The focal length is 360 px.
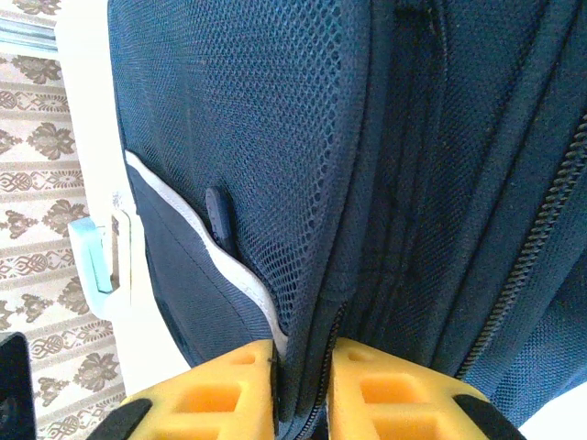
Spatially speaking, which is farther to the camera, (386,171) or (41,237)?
(41,237)

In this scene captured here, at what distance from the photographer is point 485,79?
8.3 centimetres

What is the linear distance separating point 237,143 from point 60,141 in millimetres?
695

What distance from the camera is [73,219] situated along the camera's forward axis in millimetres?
649

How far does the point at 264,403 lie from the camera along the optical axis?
63mm

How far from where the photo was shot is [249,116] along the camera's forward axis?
96 mm

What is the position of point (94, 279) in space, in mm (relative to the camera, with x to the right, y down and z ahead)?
(-266, 78, 468)

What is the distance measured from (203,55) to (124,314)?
52.3 cm

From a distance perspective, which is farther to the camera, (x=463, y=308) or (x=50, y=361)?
(x=50, y=361)

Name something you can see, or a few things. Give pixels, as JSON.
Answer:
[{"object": "mesh pocket", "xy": [275, 137]}]

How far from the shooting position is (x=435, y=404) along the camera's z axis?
0.196 ft

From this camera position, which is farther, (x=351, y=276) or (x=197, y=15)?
(x=197, y=15)

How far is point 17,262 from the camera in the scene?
585 mm

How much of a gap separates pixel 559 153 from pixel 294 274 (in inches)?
2.73

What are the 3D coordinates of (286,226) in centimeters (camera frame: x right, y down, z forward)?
(-0.2, 0.2, 9.0)

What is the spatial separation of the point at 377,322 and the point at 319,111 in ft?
0.210

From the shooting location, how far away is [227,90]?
0.101m

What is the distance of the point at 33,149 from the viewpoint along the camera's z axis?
0.619 metres
